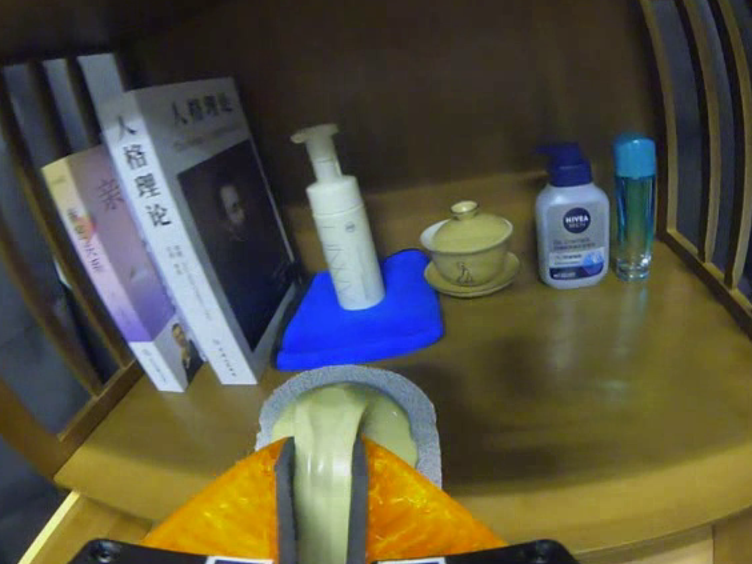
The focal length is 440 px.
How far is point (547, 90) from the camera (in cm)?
35.1
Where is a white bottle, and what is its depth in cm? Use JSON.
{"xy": [574, 216], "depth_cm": 32.0}
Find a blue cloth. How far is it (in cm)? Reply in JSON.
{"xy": [338, 336], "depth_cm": 34.9}
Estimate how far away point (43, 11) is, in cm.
20.8
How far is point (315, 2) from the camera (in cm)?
35.2
